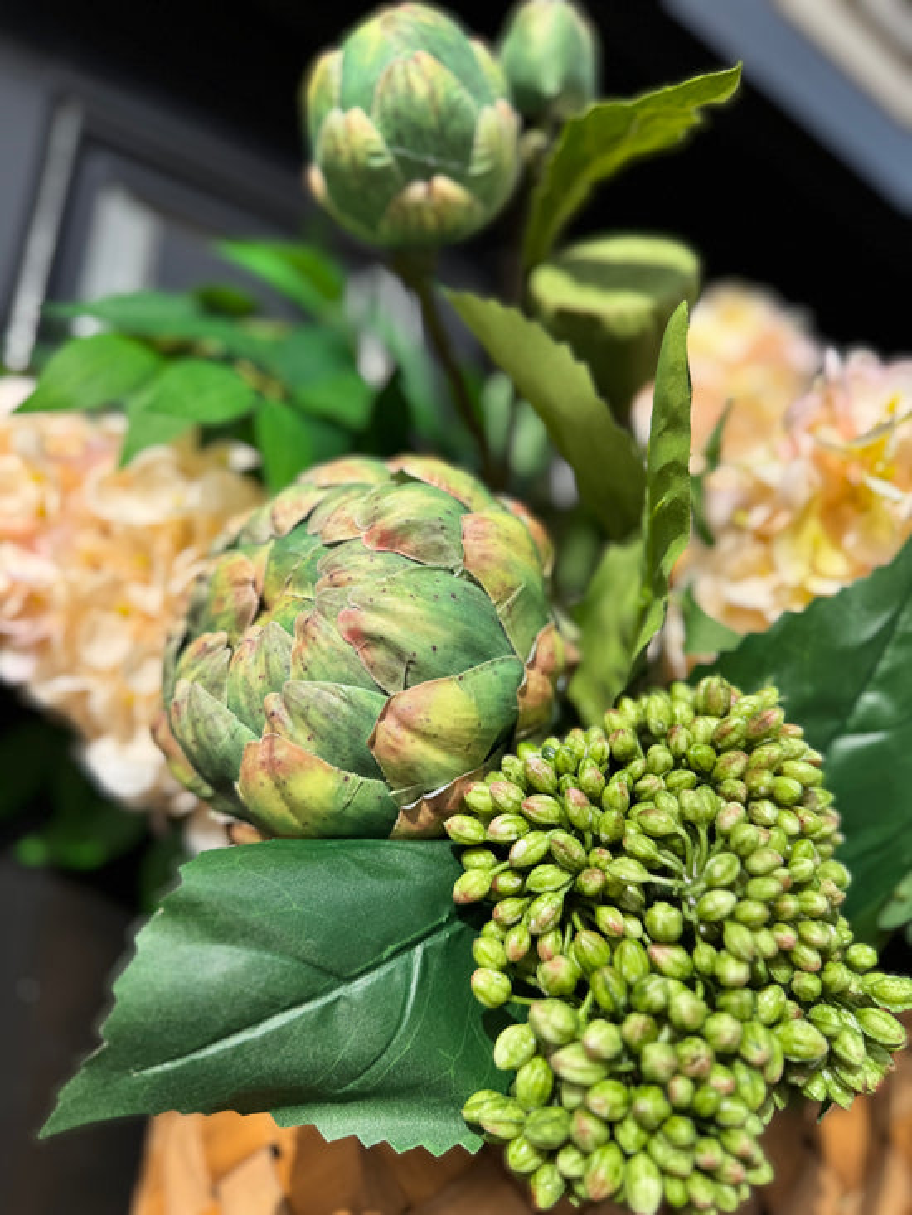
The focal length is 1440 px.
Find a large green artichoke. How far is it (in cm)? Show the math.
Position in the image: (362, 652)
Edge pixels: (196, 791), (528, 516)
Size in pixels = √((528 − 196)² + (791 − 516)²) = 431 px
Actual size ≈ 9.3 cm
Depth = focal length × actual size ÷ size in pixels = 1440 × 9.3 ÷ 431 = 31.1 cm
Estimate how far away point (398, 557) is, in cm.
31.2
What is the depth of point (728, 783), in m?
0.295
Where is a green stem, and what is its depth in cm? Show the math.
Position in the image: (445, 350)
Edge pixels: (408, 252), (496, 488)
Size in pixels = √((496 − 408)² + (488 − 252)²) = 252 px
Actual size ≈ 7.3 cm
Depth = focal length × actual size ÷ size in pixels = 1440 × 7.3 ÷ 252 = 41.7 cm
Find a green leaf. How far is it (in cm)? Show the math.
Position in the image: (302, 997)
Edge pixels: (106, 1023), (468, 973)
Size in pixels = √((468 − 106)² + (1023 − 973)²) = 365 px
Actual size ≈ 7.4 cm
Depth = focal length × actual size ÷ size in pixels = 1440 × 7.4 ÷ 365 = 29.2 cm
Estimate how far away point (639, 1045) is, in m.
0.270
